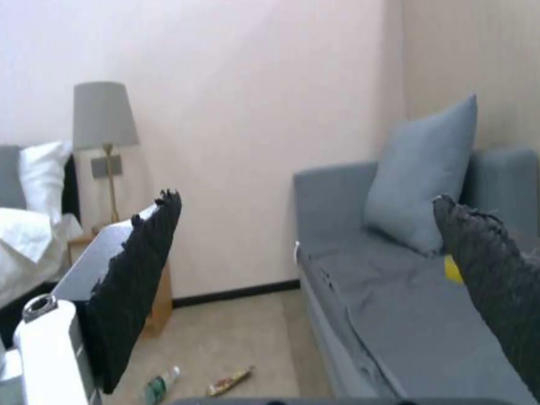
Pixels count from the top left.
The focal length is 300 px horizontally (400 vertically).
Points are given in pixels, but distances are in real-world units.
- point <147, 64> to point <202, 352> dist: 131 centimeters
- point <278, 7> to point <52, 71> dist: 138 centimeters
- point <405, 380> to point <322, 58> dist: 163 centimeters
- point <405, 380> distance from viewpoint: 53 centimeters
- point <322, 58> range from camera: 187 centimeters
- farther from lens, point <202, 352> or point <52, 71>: Point <52, 71>
